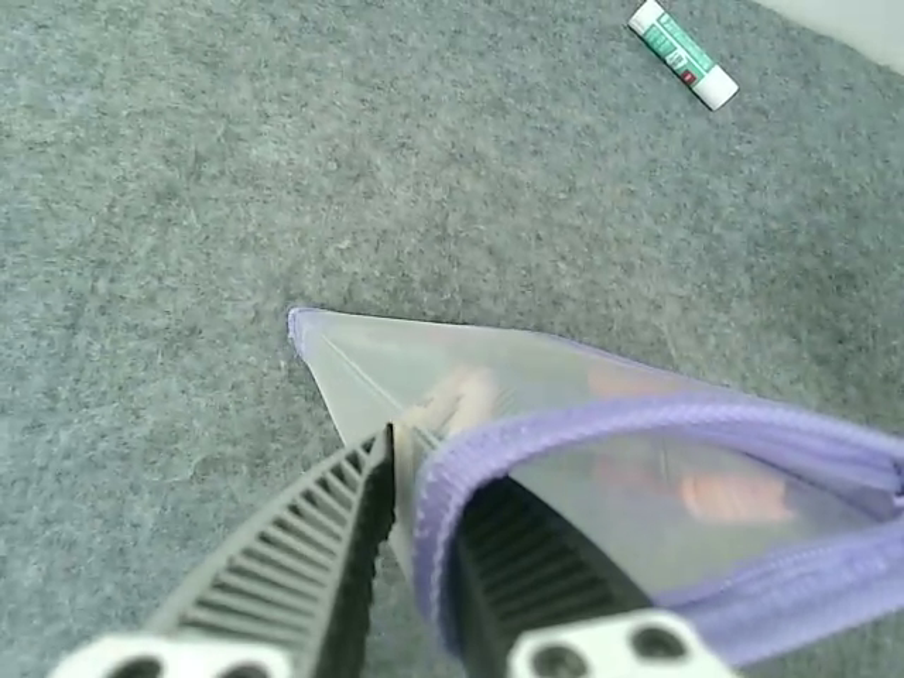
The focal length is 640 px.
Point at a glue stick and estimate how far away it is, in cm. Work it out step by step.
Pixel: (681, 52)
Endpoints: (670, 68), (695, 43)
Apparent size = sqrt((695 - 670)^2 + (68 - 43)^2) = 35 px
Actual size ≈ 1.8 cm
Distance from the camera = focal length * actual size / apparent size = 640 * 1.8 / 35 = 32.9 cm
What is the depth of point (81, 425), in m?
0.224
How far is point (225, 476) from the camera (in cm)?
23.6
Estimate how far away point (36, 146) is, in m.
0.241
